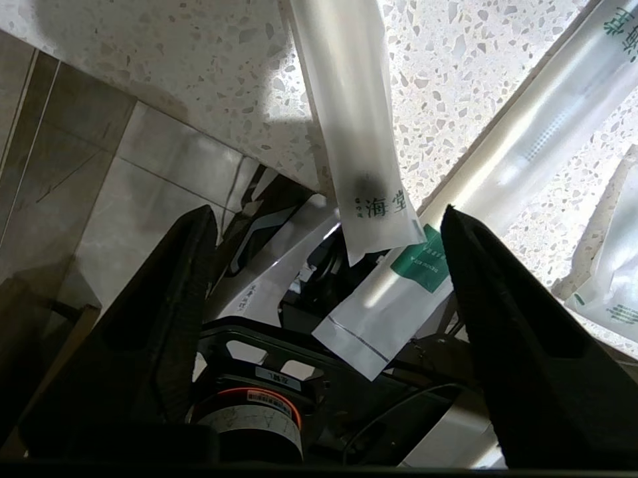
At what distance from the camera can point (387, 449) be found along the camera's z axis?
1.315 feet

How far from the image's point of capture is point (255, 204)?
1.073 metres

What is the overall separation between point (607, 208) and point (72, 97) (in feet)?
1.886

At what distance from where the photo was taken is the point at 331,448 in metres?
0.398

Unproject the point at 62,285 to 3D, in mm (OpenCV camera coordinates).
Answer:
(-720, 132, 1165)

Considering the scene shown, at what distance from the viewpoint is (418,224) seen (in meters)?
0.206

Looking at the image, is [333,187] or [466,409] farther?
[466,409]

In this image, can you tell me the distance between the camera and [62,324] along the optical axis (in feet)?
3.828

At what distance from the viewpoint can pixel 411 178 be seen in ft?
0.670

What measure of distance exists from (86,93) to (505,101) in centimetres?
57.4

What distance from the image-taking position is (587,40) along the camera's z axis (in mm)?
182

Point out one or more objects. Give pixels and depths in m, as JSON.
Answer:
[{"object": "green-banded sachet", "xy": [533, 147], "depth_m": 0.202}]

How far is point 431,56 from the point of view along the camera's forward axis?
180mm

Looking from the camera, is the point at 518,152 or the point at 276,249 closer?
the point at 518,152

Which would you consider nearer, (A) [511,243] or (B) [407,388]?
(A) [511,243]

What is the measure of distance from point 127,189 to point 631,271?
106.1 centimetres

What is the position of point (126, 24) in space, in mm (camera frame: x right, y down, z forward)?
(-73, -81, 159)
